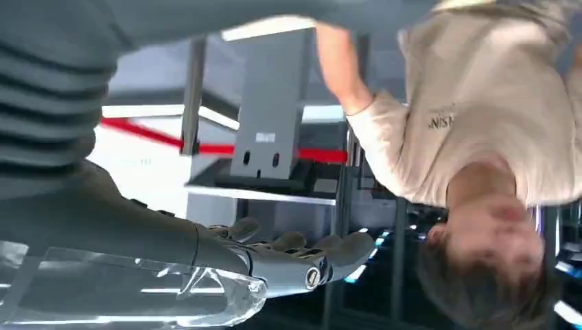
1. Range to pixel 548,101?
It's about 22.0in away.
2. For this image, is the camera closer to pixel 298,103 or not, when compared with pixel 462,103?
No
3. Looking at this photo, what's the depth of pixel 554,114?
Its depth is about 21.8in.
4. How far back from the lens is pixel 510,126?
Looks like 22.0in.
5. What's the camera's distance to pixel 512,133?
Maybe 21.8in.
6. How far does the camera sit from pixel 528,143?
It's about 21.5in away.
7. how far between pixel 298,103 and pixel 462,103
About 19.3in apart.
